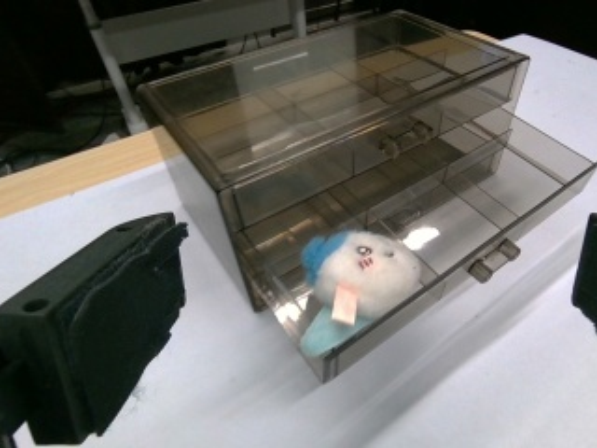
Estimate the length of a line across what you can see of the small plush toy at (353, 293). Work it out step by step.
Actual size: about 4.4 cm
Opposite edges: (313, 293), (406, 295)
Size in the image = sqrt((406 - 313)^2 + (295 - 293)^2) = 93 px
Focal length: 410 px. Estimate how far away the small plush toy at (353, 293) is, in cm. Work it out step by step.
Depth = focal length * actual size / size in the image = 410 * 4.4 / 93 = 19.4 cm
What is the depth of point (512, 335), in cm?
24.4
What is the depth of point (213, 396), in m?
0.221
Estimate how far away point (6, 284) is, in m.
0.274
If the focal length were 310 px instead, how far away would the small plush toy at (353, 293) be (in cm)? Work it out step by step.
Depth = focal length * actual size / size in the image = 310 * 4.4 / 93 = 14.7 cm
